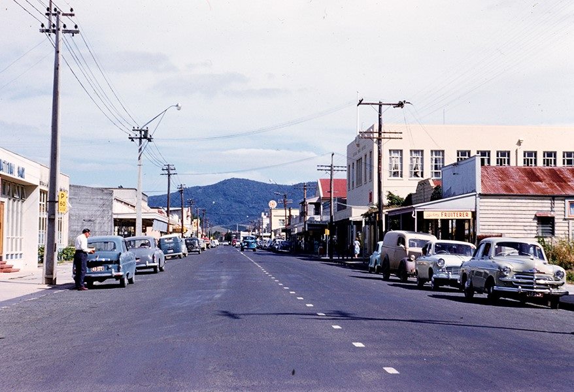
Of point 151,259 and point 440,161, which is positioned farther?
point 440,161

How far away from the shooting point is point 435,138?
2665 inches

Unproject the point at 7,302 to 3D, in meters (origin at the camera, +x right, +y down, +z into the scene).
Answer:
(-7.15, 2.74, 19.02)

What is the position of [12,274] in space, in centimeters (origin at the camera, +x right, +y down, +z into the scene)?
(-1127, 323, 3047)

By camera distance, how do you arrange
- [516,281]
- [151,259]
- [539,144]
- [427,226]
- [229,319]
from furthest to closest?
[539,144] → [427,226] → [151,259] → [516,281] → [229,319]

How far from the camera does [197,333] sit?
40.9ft

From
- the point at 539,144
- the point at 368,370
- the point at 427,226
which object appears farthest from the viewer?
the point at 539,144

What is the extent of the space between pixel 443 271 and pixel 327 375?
1627 cm

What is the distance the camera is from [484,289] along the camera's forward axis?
1992 centimetres

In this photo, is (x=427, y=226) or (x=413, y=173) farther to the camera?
(x=413, y=173)

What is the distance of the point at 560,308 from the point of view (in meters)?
19.8

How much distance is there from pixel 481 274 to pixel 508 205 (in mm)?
22237

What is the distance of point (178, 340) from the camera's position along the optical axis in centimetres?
1169

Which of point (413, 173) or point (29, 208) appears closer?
point (29, 208)

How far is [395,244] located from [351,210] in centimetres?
3387

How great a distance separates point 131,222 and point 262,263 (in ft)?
112

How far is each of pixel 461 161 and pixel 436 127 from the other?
23.9 m

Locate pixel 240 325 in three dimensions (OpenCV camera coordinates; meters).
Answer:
(-0.85, 2.35, 13.53)

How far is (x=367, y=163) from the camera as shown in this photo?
71.6 meters

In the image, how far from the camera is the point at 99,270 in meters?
23.7

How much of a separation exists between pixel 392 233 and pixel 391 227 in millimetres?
26284

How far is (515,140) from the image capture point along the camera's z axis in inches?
2633

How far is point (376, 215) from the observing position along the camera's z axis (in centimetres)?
5369
